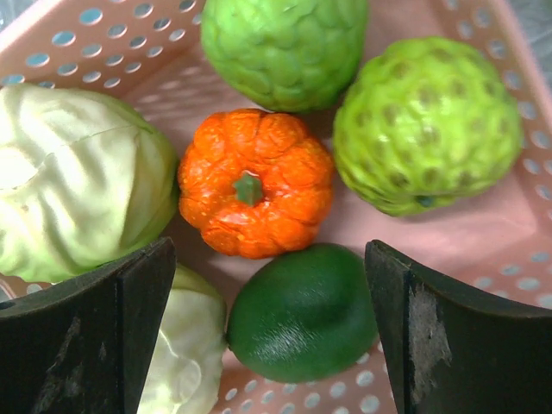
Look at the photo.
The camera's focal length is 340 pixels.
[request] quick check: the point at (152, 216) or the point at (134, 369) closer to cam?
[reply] point at (134, 369)
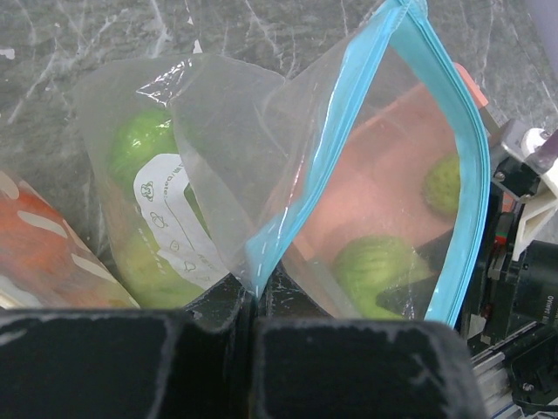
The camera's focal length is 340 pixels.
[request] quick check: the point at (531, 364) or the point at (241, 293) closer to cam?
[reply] point at (241, 293)
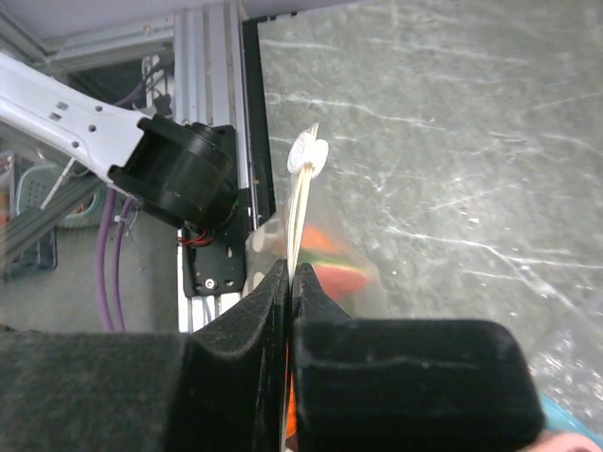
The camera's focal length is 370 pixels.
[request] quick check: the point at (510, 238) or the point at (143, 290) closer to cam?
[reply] point at (510, 238)
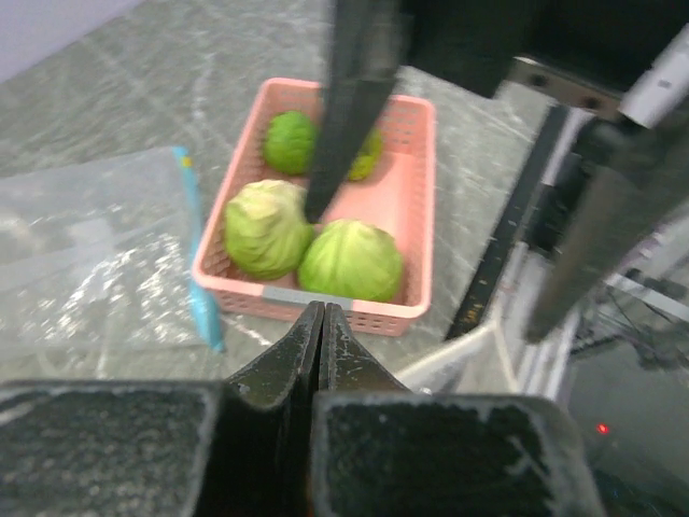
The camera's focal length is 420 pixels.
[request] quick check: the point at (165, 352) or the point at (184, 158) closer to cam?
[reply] point at (165, 352)
